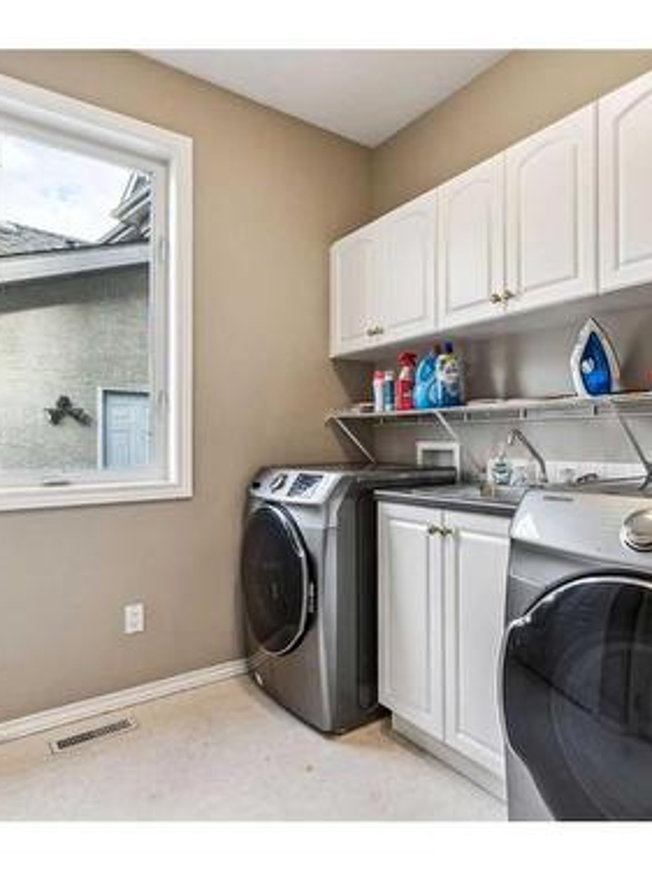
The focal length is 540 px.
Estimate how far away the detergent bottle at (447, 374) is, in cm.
215.4
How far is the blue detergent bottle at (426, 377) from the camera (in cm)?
221.3
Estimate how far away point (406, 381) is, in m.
2.331
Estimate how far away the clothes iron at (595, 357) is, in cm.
169.1
